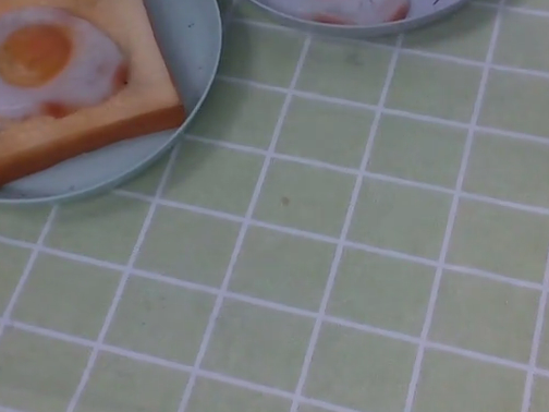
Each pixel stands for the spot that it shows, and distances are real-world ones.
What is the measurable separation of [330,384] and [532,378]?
0.088m

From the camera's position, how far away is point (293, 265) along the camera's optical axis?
1.543 ft

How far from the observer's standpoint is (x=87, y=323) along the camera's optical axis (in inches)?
18.31

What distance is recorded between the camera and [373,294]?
46.0cm

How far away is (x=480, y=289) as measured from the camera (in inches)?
17.98

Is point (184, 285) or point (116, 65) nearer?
point (184, 285)

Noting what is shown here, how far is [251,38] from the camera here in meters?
0.537

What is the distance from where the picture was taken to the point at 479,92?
0.508 m

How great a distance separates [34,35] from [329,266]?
0.200m

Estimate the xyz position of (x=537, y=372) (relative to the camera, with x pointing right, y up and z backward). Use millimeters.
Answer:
(115, -73, -436)

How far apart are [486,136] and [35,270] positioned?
0.763ft

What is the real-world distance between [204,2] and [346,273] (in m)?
0.174

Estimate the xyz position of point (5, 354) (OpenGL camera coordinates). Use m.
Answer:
(-0.125, -0.069, -0.461)

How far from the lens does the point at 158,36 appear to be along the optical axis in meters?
0.541

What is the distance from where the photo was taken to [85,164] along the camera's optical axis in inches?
19.81

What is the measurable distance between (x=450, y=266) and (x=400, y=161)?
0.061 meters

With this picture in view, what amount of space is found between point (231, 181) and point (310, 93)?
66 mm

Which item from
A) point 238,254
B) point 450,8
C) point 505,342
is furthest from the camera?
point 450,8

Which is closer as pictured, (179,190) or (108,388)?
(108,388)

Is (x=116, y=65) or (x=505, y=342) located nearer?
(x=505, y=342)

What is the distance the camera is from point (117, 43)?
1.695ft

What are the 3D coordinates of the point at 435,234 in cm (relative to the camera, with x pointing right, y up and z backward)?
(7.7, -1.4, -47.2)

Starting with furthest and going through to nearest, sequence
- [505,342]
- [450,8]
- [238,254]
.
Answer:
[450,8] → [238,254] → [505,342]
